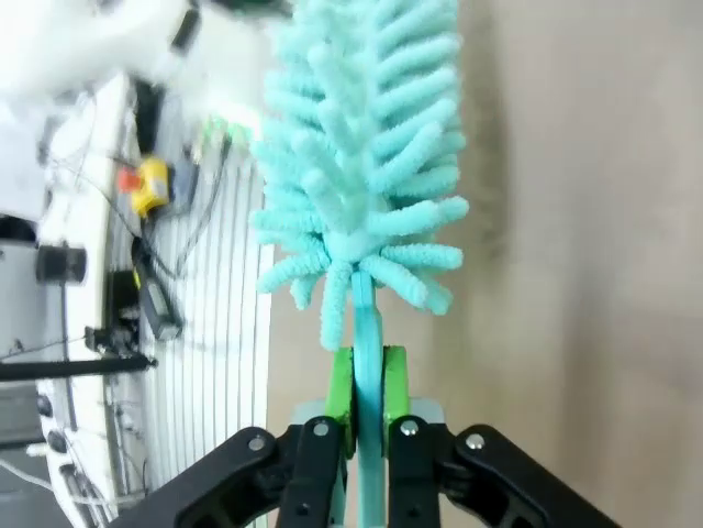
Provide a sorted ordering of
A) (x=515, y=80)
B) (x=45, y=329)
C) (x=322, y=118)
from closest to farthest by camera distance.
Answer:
(x=322, y=118), (x=515, y=80), (x=45, y=329)

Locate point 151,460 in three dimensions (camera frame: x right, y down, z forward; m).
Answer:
(-0.413, 0.388, 0.681)

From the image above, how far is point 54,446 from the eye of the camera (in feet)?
2.546

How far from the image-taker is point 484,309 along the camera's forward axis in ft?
0.766

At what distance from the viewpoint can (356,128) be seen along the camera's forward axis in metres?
0.114

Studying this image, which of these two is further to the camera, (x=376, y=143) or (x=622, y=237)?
(x=622, y=237)

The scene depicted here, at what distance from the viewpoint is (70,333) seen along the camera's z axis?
701mm

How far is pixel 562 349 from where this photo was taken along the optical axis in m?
0.205

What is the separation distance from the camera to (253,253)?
538mm

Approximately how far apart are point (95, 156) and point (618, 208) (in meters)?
0.840

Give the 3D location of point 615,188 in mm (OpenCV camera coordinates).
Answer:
(153, -48, 191)

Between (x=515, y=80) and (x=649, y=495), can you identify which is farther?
(x=515, y=80)

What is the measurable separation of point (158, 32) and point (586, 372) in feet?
1.574

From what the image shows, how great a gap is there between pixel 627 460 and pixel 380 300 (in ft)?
0.642

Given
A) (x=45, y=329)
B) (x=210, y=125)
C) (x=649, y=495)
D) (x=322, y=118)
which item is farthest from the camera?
(x=45, y=329)

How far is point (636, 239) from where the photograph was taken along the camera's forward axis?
0.604 ft

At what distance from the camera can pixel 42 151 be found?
25.29 inches

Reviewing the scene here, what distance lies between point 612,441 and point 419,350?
13.9 cm

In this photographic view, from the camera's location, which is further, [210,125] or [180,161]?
[180,161]

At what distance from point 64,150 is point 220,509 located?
3.098ft

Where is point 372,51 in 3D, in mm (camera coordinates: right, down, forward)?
(7, -71, 116)

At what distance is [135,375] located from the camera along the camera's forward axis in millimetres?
696

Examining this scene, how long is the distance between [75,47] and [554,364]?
0.483m
